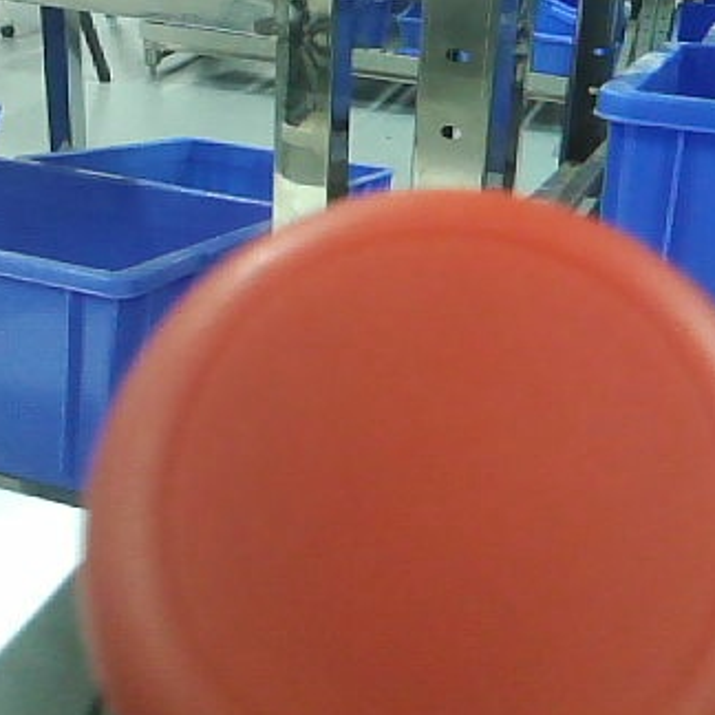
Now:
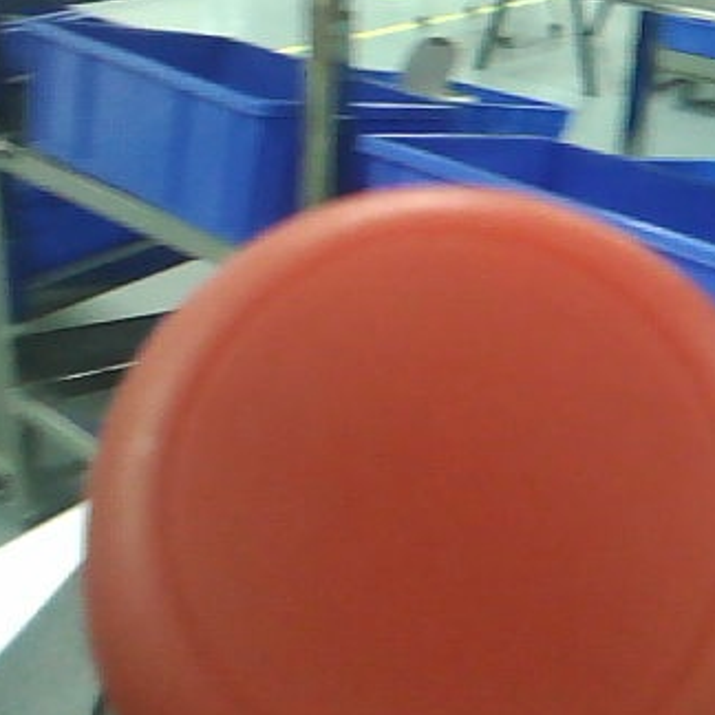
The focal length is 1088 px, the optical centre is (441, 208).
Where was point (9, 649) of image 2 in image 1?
on the gripper
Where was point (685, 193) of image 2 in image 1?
[74, 189]
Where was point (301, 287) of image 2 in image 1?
moved
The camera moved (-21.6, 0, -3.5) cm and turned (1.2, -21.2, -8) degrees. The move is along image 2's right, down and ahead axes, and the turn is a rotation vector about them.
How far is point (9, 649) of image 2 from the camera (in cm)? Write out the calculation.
In image 1: it moves with the camera, so can't triangulate
Estimated depth ~ 8.2 cm
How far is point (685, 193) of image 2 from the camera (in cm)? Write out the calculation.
In image 1: (74, 189)
Lens distortion: small
With the camera's turn undone = (74, 189) rotated by (-1.2, 21.2, 8) degrees = (493, 192)
Disparity in x = 493 - 685 = -192 px
Pixels from centre = 493 - 441 = 52 px
Depth = (focal length * move right - pixels from centre * move ahead) / disparity = (1088 * (-21.6) - 52 * (-3.5)) / (-192) = (-23500.8 - (-182)) / (-192) = -23318.8 / (-192) = 121.5 cm
